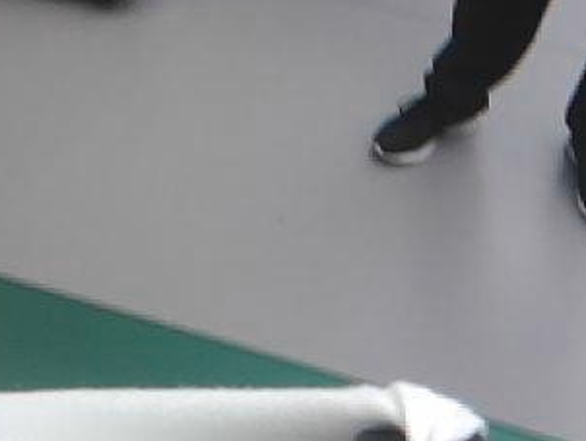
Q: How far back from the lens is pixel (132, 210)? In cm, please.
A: About 199.7 centimeters.
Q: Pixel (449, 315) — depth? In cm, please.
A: About 176.3 centimeters.
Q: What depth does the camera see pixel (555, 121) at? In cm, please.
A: About 217.8 centimeters.
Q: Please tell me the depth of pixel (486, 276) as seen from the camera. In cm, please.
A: About 183.0 centimeters.
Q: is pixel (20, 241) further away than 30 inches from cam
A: Yes.
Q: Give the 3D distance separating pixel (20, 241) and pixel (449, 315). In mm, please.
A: About 843 millimeters.
